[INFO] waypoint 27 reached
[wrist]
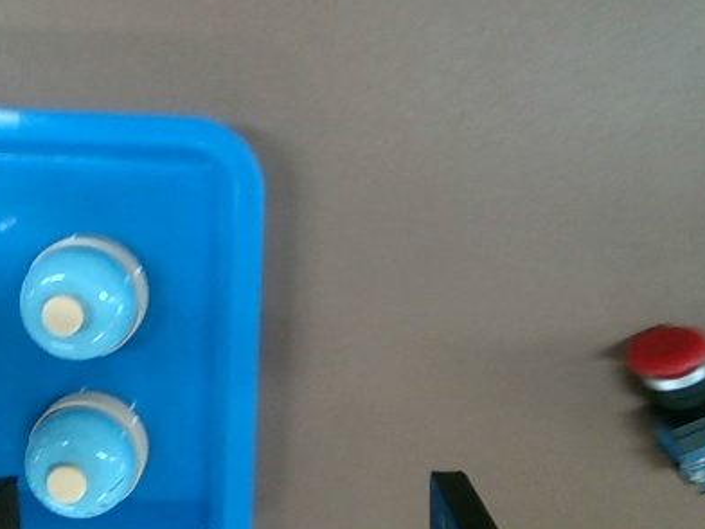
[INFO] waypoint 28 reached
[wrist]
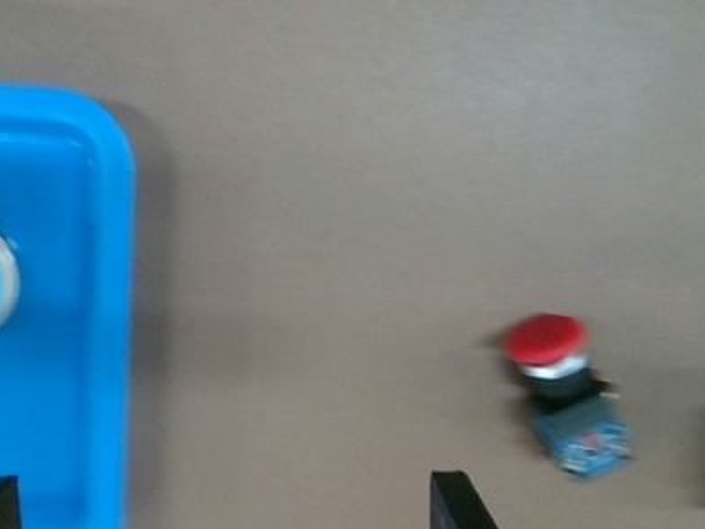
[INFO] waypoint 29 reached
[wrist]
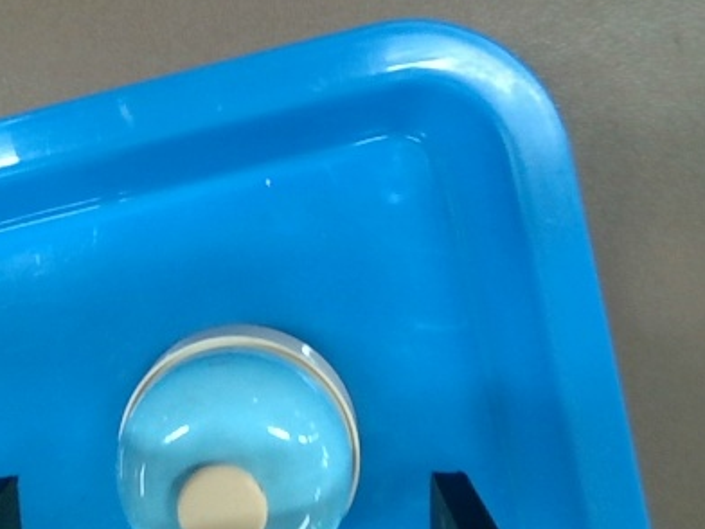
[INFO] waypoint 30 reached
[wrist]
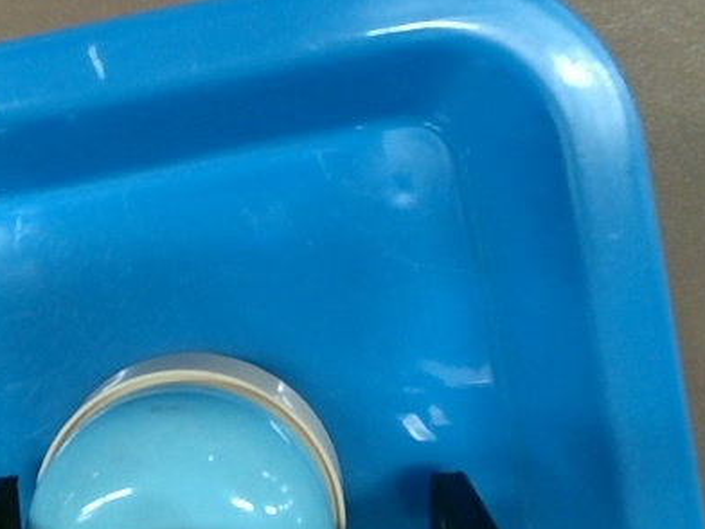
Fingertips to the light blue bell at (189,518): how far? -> roughly 0.051 metres
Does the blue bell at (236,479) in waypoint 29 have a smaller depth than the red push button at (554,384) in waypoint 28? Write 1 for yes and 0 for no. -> 1
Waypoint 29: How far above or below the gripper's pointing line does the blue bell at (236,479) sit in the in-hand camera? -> up by 0.008 metres
